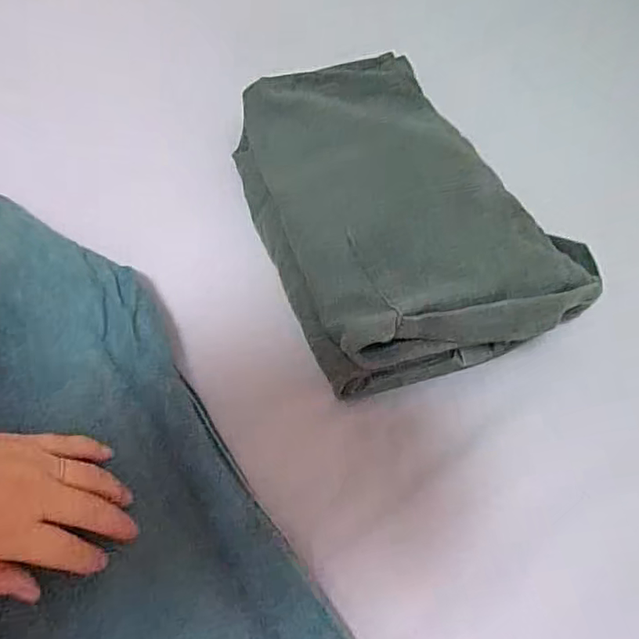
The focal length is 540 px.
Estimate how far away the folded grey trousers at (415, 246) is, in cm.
45.2
